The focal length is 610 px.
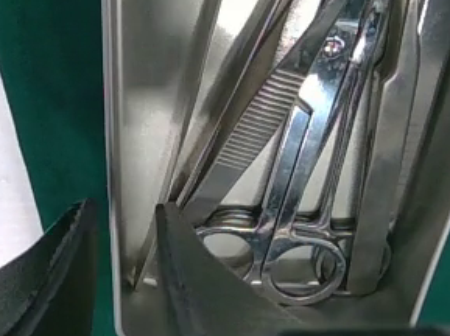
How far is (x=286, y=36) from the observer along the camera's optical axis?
15.8 centimetres

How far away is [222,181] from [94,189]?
0.125ft

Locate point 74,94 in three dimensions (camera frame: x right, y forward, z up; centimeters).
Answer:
(-4.1, 16.2, 2.0)

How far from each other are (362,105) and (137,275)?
0.09 m

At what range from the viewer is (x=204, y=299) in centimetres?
8.8

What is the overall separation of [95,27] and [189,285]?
84 mm

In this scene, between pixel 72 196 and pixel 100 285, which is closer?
pixel 72 196

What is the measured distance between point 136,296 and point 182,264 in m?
0.10

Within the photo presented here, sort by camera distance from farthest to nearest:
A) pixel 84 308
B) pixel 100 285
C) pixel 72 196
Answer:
pixel 100 285
pixel 72 196
pixel 84 308

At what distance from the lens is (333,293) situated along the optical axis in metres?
0.21

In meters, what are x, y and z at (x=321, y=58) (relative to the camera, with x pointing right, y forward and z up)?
(0.024, 0.161, 0.028)

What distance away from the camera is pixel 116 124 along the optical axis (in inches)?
6.60

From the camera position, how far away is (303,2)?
6.05 inches

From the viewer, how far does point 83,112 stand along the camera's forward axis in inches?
6.53

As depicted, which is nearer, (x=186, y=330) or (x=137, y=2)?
(x=186, y=330)

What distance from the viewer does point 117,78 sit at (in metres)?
0.16

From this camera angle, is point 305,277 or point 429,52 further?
point 305,277

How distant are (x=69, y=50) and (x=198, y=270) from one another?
8.1 centimetres

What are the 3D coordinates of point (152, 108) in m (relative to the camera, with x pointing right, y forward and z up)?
(-0.020, 0.168, 0.017)

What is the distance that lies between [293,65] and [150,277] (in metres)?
0.08

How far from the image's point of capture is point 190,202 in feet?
0.60

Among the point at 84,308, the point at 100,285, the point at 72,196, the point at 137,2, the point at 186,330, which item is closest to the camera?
the point at 186,330

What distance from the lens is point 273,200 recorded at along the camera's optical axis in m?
0.18
